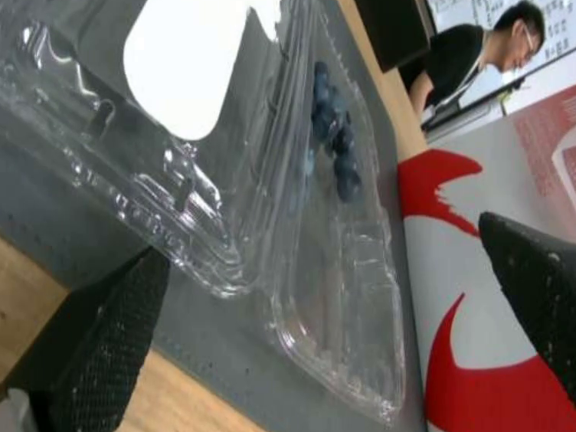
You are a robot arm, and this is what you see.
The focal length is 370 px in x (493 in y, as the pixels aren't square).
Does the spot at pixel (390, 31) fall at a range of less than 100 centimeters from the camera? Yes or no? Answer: Yes.
